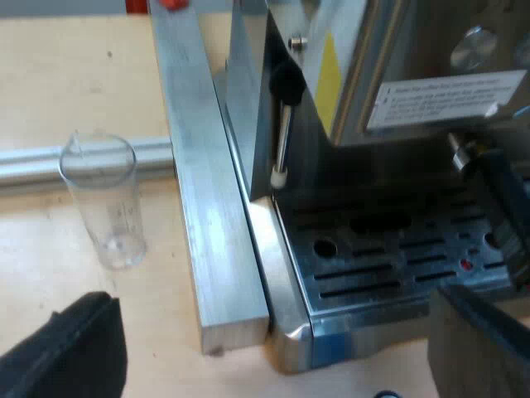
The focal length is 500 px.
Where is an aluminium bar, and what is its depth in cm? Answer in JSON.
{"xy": [207, 207], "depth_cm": 41.9}
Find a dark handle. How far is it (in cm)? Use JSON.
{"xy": [505, 207], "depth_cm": 25.6}
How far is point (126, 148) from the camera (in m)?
0.369
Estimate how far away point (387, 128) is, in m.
0.227
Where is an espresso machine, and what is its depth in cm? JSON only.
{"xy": [389, 83], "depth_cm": 20.4}
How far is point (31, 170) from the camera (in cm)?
45.0
